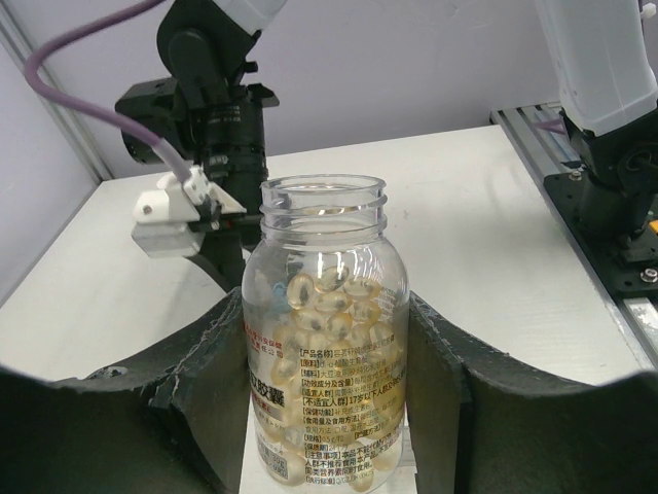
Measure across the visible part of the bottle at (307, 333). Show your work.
Actual span ≈ 4.6 cm
Opposite edges: (247, 333), (407, 333)
Span in pixels = 407 - 247 = 160 px
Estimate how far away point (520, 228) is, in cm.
45.8
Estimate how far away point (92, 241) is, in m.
0.601
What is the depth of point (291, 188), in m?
0.103
